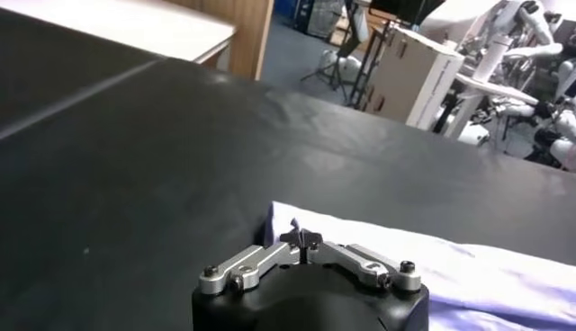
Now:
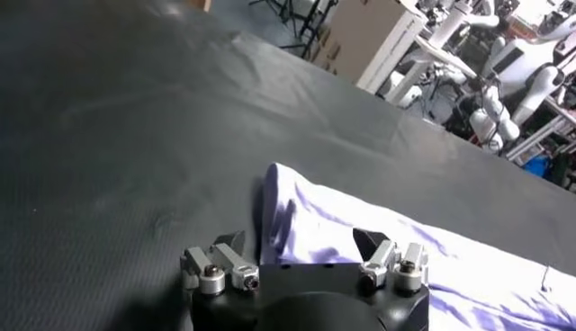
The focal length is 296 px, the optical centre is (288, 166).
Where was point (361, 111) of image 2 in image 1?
[386, 135]
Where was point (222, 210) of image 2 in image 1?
[246, 201]
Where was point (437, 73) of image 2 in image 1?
[498, 109]
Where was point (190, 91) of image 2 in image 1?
[229, 128]
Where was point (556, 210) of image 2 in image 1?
out of view
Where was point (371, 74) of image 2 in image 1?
[417, 114]
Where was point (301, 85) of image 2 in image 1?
[326, 120]
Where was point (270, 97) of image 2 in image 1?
[296, 129]
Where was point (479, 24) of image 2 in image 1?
[539, 55]
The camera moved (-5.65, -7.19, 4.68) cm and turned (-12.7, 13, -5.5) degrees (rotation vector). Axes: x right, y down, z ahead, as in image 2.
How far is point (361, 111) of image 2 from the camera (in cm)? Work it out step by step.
In image 1: (386, 135)
Lens distortion: small
Without the rotation = (386, 135) rotated by (12.7, -13, 5.5) degrees = (324, 76)
Parallax in x = 324 − 361 = -37 px
Pixels from centre = 324 − 288 = 36 px
Depth = (focal length × move right − pixels from centre × move ahead) ÷ parallax = (296 × (-5.65) − 36 × 4.68) ÷ (-37) = (-1672.4 − 168.48) ÷ (-37) = -1840.88 ÷ (-37) = 49.8 cm
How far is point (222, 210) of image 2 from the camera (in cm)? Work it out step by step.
In image 1: (246, 201)
Lens distortion: small
Without the rotation = (246, 201) rotated by (12.7, -13, 5.5) degrees = (174, 127)
Parallax in y = 127 − 210 = -83 px
Pixels from centre = 127 − 166 = -39 px
Depth = (focal length × move down − pixels from centre × move ahead) ÷ parallax = (296 × (-7.19) − (-39) × 4.68) ÷ (-83) = (-2128.24 − (-182.52)) ÷ (-83) = -1945.72 ÷ (-83) = 23.4 cm
